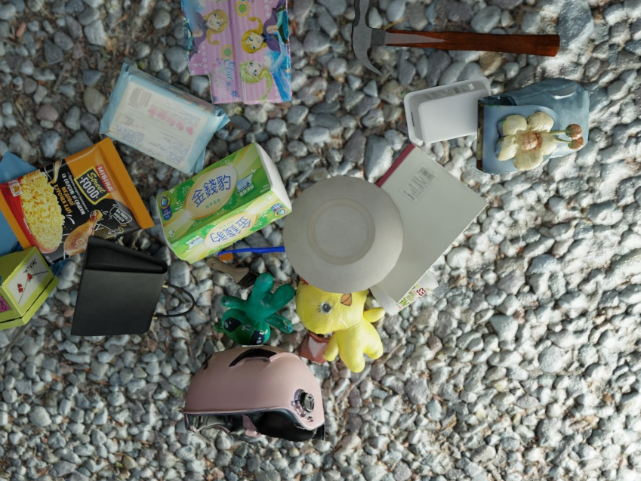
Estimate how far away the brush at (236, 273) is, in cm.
116.0
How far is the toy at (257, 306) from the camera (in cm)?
116.5
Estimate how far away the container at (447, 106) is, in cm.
104.5
